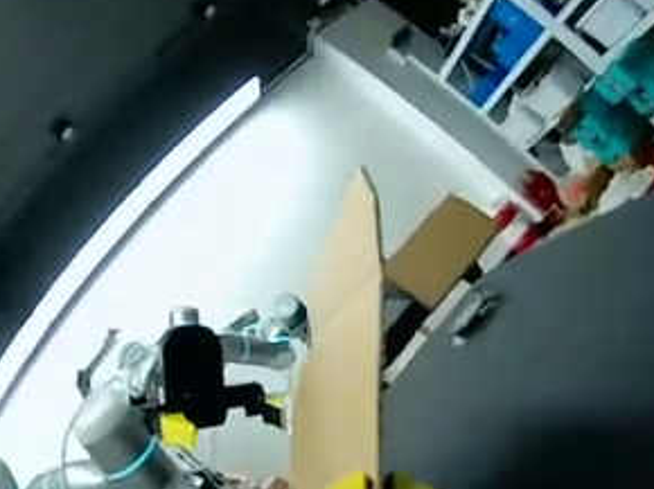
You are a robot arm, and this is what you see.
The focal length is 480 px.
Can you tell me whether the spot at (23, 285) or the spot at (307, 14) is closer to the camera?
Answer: the spot at (23, 285)
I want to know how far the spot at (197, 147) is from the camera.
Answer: 3.3 m
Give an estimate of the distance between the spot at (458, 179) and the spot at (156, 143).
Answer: 2.4 m
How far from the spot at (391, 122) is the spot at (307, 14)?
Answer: 1.2 m
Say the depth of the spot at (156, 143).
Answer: 3.5 m
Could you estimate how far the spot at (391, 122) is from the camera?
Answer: 3.8 m
